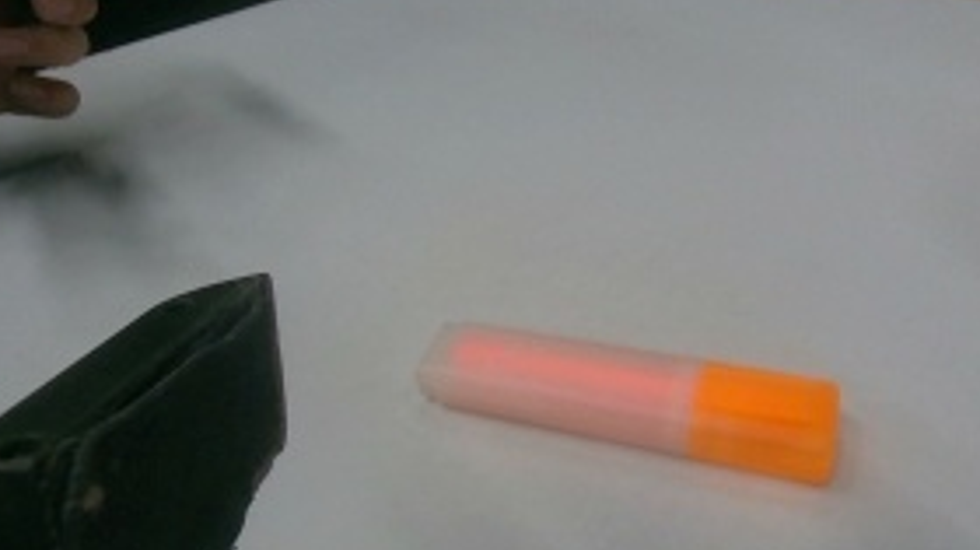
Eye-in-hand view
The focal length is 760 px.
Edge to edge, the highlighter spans 24 millimetres.
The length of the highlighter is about 114 millimetres.
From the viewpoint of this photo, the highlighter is 188 millimetres away.
